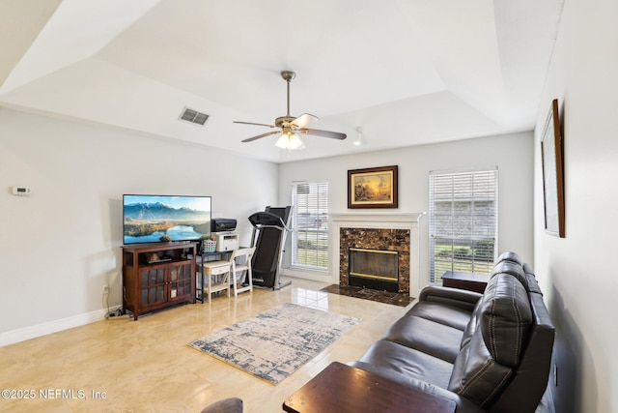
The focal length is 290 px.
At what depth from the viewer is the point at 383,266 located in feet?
17.6

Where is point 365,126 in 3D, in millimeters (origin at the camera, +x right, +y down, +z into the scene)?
(937, -1329, 4832)

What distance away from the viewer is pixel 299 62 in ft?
10.2

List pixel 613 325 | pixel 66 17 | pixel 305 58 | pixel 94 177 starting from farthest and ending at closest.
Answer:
pixel 94 177 > pixel 305 58 > pixel 66 17 > pixel 613 325

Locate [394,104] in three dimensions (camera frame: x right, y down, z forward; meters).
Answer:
(1.25, -1.49, 4.27)

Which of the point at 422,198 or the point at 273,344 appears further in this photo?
the point at 422,198

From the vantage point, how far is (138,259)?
13.5 feet

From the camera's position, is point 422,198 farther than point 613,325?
Yes

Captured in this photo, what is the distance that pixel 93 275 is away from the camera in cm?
393

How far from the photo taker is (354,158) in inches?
226

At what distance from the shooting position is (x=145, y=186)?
4480mm

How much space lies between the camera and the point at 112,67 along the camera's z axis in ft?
10.7

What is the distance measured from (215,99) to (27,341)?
3.70 m

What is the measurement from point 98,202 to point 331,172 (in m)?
3.99

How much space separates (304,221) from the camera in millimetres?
6547

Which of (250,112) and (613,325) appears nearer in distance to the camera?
(613,325)

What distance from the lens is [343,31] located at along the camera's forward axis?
8.43 ft

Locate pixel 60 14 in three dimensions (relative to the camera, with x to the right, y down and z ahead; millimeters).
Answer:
(-1593, -1225, 1867)

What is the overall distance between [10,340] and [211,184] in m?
3.28

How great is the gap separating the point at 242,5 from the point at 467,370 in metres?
2.77

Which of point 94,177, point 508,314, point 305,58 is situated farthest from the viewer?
point 94,177

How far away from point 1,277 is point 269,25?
3928mm

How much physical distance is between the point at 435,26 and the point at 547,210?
1.65 m
